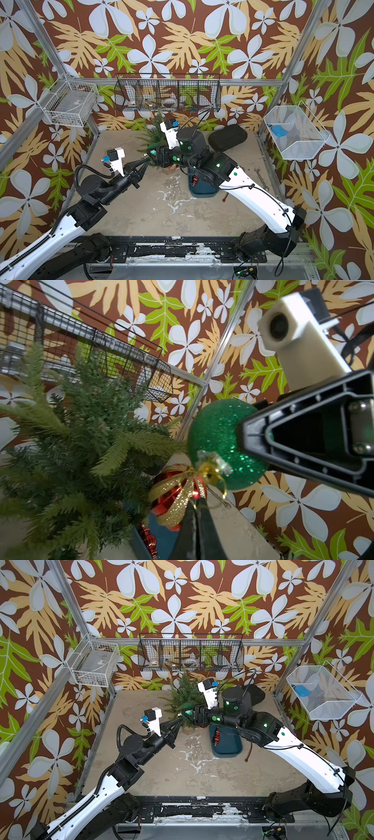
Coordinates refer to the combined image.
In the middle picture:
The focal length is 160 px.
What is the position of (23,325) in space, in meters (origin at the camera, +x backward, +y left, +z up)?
(-0.376, 0.370, 0.202)

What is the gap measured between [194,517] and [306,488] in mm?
720

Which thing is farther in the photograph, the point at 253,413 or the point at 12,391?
the point at 12,391

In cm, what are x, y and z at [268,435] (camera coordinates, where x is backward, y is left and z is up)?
(-7.7, -4.1, -0.8)

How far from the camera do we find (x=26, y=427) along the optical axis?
0.707 ft

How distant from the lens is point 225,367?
0.849 m

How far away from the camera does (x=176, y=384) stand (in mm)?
792

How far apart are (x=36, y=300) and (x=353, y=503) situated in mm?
1028

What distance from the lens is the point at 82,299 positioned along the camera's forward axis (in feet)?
1.381

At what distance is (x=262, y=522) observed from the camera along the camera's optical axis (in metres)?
0.691

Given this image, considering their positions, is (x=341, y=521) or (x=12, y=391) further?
(x=341, y=521)

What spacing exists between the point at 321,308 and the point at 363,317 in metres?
0.669

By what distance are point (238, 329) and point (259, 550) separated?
935 mm

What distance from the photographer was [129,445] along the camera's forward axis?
18.0 centimetres

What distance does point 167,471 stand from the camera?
0.207m

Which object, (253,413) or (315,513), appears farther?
(315,513)

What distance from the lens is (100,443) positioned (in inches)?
6.92
